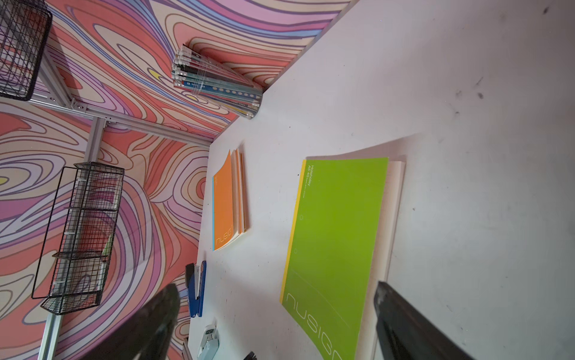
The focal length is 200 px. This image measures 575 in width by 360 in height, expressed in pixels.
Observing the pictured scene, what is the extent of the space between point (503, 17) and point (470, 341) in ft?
0.745

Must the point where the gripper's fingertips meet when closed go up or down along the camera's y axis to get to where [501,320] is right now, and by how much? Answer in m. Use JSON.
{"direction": "down", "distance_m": 0.035}

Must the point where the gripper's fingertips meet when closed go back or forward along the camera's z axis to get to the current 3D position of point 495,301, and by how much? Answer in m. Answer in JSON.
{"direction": "forward", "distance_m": 0.040}

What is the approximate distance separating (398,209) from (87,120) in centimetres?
94.4

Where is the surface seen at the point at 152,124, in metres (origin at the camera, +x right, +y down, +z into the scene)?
(-0.499, -0.203, 0.791)

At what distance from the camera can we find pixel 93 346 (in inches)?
24.54

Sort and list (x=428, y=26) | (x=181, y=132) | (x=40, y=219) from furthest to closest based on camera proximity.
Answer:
(x=181, y=132) > (x=40, y=219) > (x=428, y=26)

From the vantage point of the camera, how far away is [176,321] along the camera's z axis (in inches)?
3.72

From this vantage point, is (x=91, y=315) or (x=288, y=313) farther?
(x=91, y=315)

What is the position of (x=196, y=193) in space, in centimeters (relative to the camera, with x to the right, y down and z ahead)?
(-35.3, 5.6, 86.0)

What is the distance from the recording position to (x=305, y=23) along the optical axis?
0.354 metres

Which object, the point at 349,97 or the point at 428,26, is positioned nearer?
the point at 428,26

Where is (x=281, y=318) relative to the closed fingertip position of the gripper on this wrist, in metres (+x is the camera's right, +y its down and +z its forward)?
(0.002, 0.150, 0.219)

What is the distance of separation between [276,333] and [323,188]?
0.229 m

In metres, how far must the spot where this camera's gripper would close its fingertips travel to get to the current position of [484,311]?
0.152

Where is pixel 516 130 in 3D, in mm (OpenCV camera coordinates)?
(165, -32, 140)

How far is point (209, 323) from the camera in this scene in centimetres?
55.6

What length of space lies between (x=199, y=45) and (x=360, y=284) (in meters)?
0.493

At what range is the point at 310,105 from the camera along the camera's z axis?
0.340 meters

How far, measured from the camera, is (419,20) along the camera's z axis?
0.688 ft

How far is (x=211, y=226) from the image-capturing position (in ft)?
2.225

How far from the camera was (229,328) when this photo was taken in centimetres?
45.4

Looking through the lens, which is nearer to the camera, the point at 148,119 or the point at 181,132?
the point at 148,119

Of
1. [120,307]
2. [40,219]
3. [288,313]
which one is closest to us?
[288,313]

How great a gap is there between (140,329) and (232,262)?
45.8 cm

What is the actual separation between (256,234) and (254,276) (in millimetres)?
75

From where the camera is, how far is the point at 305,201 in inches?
12.10
